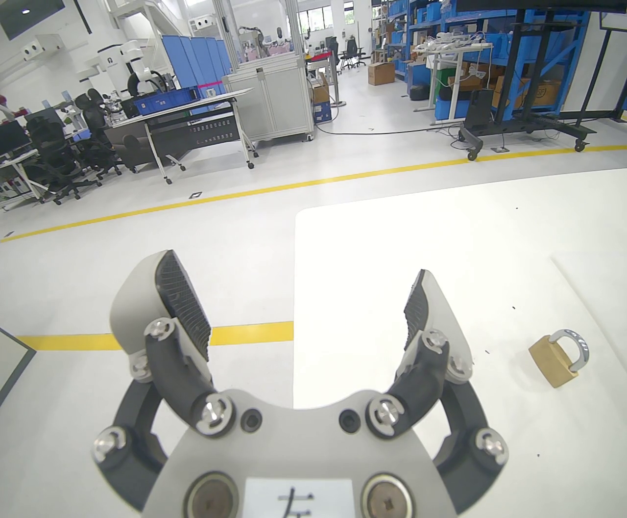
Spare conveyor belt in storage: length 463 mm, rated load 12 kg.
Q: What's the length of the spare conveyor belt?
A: The spare conveyor belt is 463 mm long.
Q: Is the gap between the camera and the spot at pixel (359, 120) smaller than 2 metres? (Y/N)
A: N
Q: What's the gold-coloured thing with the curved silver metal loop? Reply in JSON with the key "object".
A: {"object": "padlock"}
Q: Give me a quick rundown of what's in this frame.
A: A two-fingered gripper is open in the foreground, next to a white work surface with a brass padlock on its right side. Behind it is a lab or workshop with a pale floor marked by yellow lines. Further back there are desks, office chairs, a robot arm, a grey cabinet and blue shelving.
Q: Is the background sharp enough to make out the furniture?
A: Yes, the desks, chairs and shelving are all easy to recognise.
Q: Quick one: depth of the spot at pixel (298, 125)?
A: Around 3.02 metres
